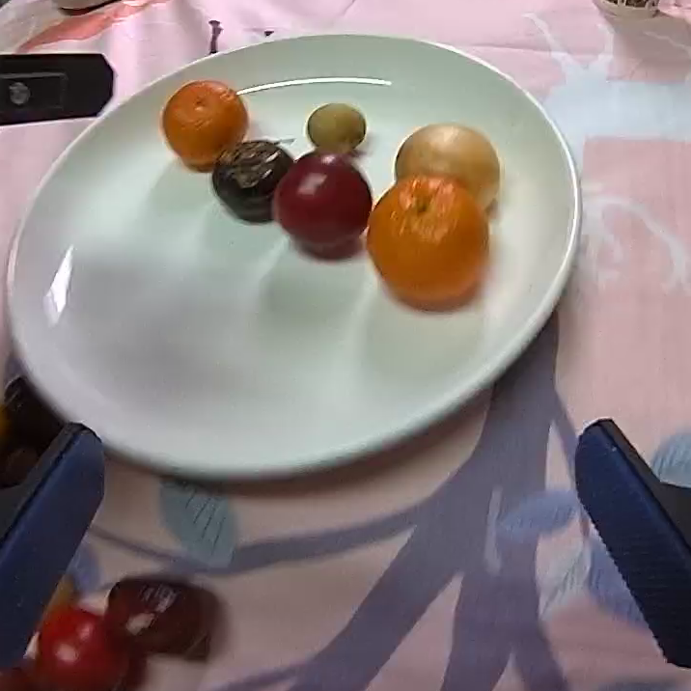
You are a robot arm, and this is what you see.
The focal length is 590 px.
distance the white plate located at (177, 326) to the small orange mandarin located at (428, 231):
11 centimetres
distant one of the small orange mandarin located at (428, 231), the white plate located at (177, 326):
the white plate
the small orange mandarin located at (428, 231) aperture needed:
4 centimetres
